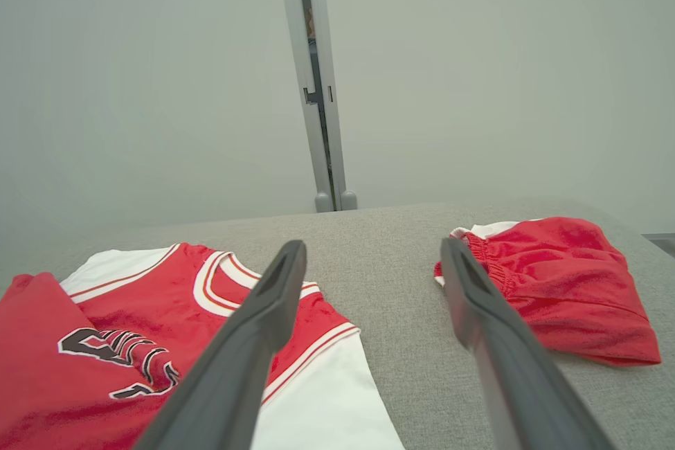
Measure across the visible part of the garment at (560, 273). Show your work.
Real size ≈ 16.1 cm
Endpoints: (516, 222), (638, 365)
Apparent size = √((638 - 516)² + (365 - 222)²) = 188 px
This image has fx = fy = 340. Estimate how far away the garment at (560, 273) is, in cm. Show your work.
Distance from the camera = focal length · real size / apparent size = 340 · 16.1 / 188 = 29.1 cm
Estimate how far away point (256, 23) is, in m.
0.72
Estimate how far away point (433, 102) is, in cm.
79.4
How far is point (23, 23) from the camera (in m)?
0.69
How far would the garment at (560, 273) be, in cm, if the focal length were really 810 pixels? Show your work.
Distance from the camera = focal length · real size / apparent size = 810 · 16.1 / 188 = 69.4 cm
